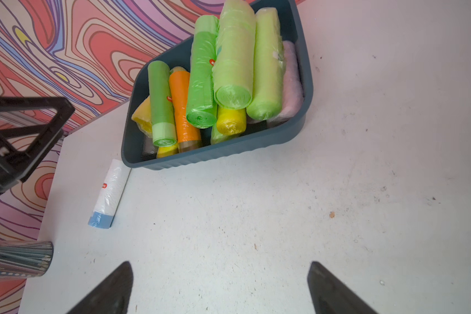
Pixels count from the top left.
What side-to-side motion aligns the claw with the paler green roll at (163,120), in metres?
0.103 to the left
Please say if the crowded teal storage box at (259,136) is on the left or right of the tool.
right
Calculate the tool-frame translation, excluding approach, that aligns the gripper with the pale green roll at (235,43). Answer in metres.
0.018 to the right, 0.112 up
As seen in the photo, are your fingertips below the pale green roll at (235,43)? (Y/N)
Y
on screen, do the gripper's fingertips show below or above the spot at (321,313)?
above
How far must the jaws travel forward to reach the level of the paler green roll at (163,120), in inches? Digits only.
10.5
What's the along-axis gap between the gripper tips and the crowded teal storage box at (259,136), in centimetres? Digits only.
17.1
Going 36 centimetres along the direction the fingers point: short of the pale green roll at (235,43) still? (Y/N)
N
